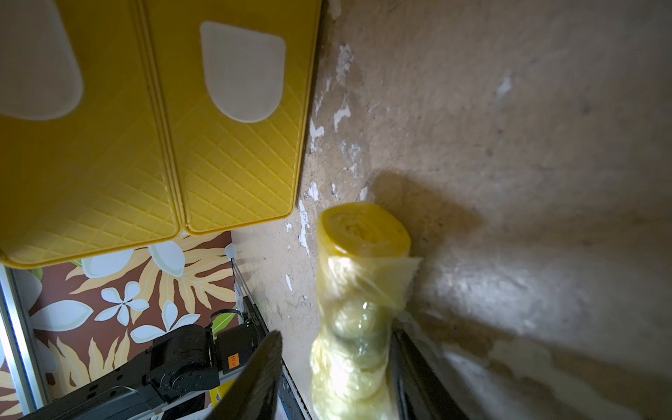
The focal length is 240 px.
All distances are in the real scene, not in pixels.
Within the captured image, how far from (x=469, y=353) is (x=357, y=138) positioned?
0.089 meters

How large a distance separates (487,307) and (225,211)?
5.73 inches

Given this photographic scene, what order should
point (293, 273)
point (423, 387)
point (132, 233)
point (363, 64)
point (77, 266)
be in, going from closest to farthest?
point (423, 387) < point (363, 64) < point (132, 233) < point (293, 273) < point (77, 266)

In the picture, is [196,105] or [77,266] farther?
[77,266]

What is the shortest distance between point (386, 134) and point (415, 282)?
5.6 cm

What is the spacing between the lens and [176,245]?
1.998ft

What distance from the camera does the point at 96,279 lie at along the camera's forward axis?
0.531 metres

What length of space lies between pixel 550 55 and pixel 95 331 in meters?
0.822

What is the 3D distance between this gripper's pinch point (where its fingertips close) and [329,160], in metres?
0.087

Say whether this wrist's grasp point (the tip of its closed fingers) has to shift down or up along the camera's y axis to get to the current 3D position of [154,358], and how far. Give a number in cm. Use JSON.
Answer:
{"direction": "down", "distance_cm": 15.1}

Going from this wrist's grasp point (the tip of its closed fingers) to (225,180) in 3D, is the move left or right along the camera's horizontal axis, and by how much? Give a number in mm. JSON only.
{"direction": "left", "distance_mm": 66}

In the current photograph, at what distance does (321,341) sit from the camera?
107 millimetres

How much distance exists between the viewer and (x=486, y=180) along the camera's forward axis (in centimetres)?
6.5

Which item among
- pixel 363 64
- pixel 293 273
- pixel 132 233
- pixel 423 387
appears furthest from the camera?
pixel 293 273

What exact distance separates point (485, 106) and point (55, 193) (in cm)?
16.7

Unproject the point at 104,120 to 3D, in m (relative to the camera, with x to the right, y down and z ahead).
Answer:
(-0.094, -0.034, 0.096)

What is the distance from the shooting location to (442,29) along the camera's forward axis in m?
0.070

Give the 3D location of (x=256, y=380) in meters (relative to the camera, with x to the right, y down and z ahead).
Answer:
(-0.023, 0.046, 0.068)

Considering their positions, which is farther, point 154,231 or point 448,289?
point 154,231

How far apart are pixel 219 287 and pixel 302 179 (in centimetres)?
62.9

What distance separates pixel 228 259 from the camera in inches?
26.80

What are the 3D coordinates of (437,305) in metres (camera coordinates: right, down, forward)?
(0.037, 0.032, 0.085)

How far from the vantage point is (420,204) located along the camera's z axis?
0.280 ft

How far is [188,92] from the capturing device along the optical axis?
105mm

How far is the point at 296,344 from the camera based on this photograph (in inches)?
9.77

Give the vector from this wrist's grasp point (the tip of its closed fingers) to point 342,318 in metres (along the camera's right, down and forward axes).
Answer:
(0.002, -0.013, -0.008)

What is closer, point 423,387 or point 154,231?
point 423,387
